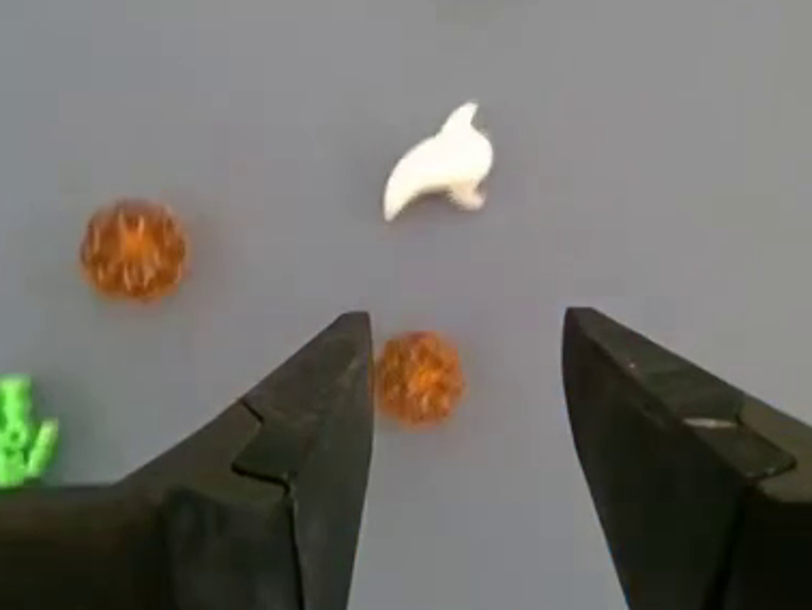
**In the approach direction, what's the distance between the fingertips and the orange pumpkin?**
5.0 centimeters.

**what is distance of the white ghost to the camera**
Estimated at 18.0 centimeters.

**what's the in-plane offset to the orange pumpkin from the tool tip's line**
Go 0.5 centimeters left and 3.5 centimeters down.

